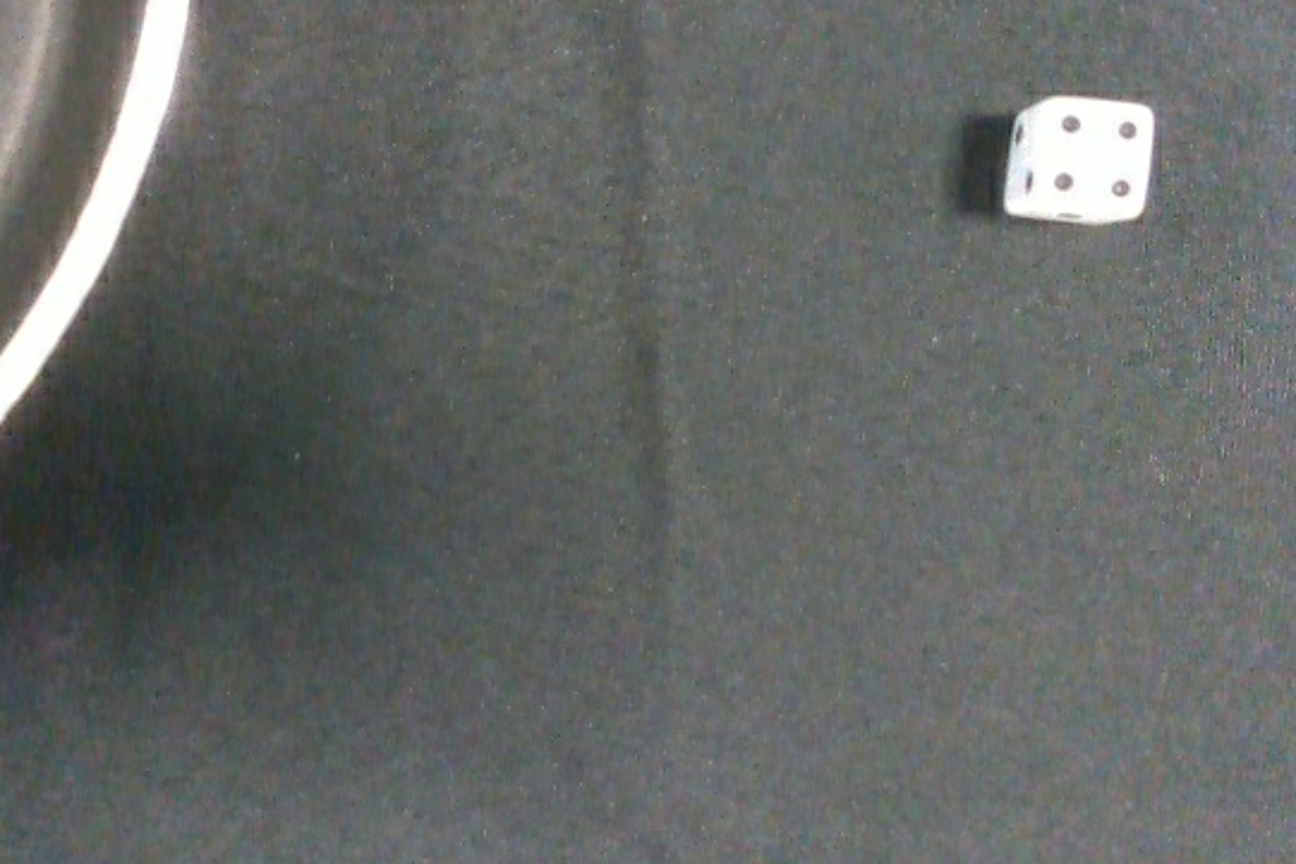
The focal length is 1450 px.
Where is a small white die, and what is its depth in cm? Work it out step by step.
Location: (1079, 159)
Endpoints: (1073, 224), (1083, 97)
Size in pixels = √((1083 - 1073)² + (224 - 97)²) = 127 px
Physical size ≈ 1.9 cm
Distance = focal length · physical size / size in pixels = 1450 · 1.9 / 127 = 21.7 cm
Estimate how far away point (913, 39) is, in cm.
22.9
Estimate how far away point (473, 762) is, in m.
0.23
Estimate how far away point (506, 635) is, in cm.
23.0
